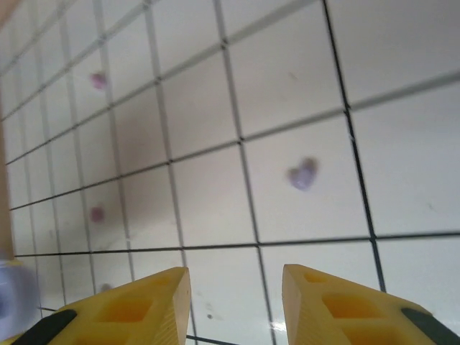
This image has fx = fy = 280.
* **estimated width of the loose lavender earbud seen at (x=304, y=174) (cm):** 2.7
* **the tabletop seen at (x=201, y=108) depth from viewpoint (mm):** 302
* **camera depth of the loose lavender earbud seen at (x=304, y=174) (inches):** 9.5
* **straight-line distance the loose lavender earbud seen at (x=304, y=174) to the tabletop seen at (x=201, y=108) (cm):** 13.2
